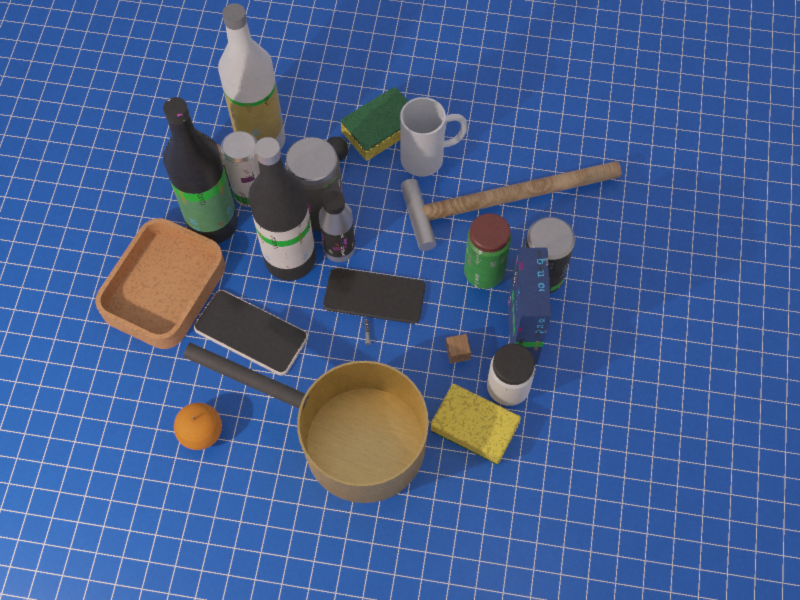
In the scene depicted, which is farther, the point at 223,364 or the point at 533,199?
the point at 533,199

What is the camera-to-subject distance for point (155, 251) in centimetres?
164.8

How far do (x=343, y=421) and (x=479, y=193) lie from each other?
402 millimetres

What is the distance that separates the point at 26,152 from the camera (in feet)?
5.657

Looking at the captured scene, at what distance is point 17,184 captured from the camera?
5.579 ft

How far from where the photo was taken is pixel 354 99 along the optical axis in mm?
1762

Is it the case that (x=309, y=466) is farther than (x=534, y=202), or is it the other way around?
(x=534, y=202)

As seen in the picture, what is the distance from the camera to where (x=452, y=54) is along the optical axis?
179.8 cm

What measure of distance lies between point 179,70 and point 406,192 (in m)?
0.436

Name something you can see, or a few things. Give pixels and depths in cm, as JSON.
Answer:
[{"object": "bottle", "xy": [249, 81], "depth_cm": 154.2}]

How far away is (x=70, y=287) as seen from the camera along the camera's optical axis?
1627 millimetres

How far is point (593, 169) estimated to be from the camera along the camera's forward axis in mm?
1677

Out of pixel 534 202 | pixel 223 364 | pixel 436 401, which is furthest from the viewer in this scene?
pixel 534 202

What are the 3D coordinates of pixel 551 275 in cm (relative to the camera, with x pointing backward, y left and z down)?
(-155.6, -21.2, -3.4)

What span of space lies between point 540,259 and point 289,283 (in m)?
0.388

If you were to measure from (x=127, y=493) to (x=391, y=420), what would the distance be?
369mm

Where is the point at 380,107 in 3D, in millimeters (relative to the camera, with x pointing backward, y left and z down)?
(-1715, 30, -297)

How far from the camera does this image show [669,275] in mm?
1631
